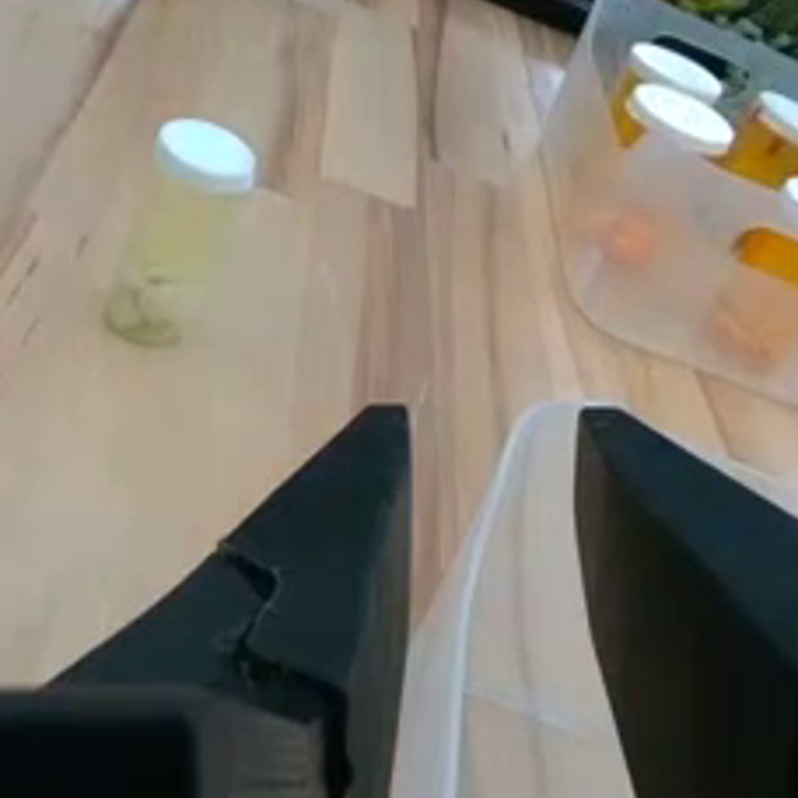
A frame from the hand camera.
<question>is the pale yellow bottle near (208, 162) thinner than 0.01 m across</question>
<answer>no</answer>
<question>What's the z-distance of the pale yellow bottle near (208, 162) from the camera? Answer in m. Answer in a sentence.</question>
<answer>The range from the camera to the pale yellow bottle near (208, 162) is 0.301 m.</answer>
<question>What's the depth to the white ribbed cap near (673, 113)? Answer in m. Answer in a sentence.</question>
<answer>The z-distance from the camera to the white ribbed cap near (673, 113) is 0.466 m.</answer>
